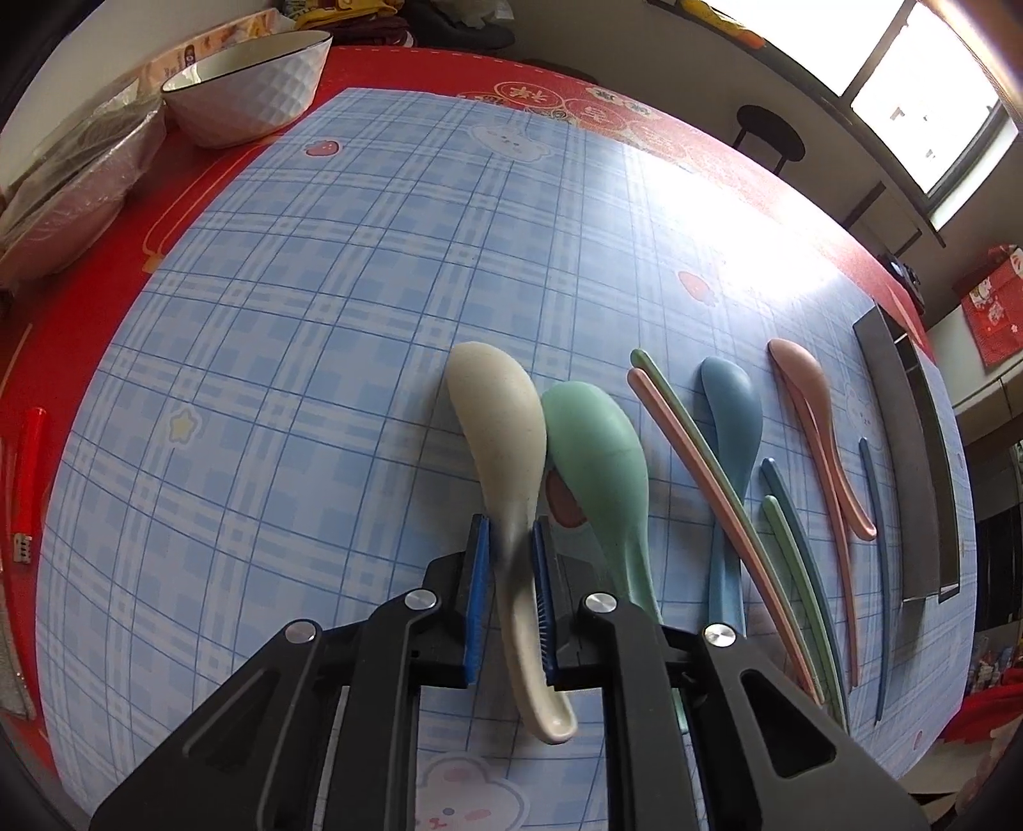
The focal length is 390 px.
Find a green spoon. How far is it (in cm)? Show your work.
Pixel: (595, 454)
Endpoints: (584, 514), (648, 483)
Apparent span = √((648 - 584)² + (514 - 483)²) = 71 px
Actual span ≈ 2.5 cm
Depth = focal length × actual span / apparent span = 390 × 2.5 / 71 = 13.7 cm
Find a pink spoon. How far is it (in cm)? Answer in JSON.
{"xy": [800, 371], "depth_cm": 19.0}
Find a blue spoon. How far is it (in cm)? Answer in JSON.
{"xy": [733, 410], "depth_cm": 16.0}
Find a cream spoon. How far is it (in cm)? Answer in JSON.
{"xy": [496, 416], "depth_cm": 11.6}
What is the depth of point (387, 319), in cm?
15.7
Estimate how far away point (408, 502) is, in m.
0.131
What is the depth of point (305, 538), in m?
0.118
